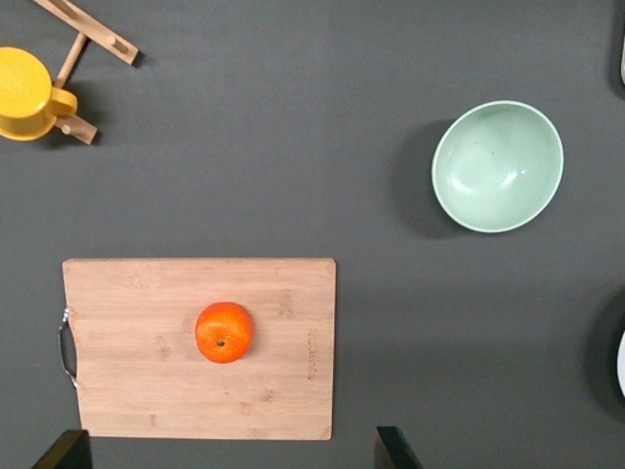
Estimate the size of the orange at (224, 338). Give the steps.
Real size ≈ 6.9 cm
Edge pixels: (224, 302), (224, 363)
Size in the image = 363 - 302 = 61 px
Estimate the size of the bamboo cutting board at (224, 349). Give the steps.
Real size ≈ 32.2 cm
Edge pixels: (77, 349), (332, 349)
Size in the image = 332 - 77 = 255 px
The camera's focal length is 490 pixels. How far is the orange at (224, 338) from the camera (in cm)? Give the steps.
Depth = focal length * real size / size in the image = 490 * 6.9 / 61 = 55.4 cm
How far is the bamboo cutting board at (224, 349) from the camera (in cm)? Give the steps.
Depth = focal length * real size / size in the image = 490 * 32.2 / 255 = 61.9 cm
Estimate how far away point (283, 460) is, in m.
0.65
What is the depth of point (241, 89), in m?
0.55
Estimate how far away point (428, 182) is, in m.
0.56
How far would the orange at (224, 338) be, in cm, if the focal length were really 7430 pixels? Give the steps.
Depth = focal length * real size / size in the image = 7430 * 6.9 / 61 = 840.4 cm
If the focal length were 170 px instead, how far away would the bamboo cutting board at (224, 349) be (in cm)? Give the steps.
Depth = focal length * real size / size in the image = 170 * 32.2 / 255 = 21.5 cm
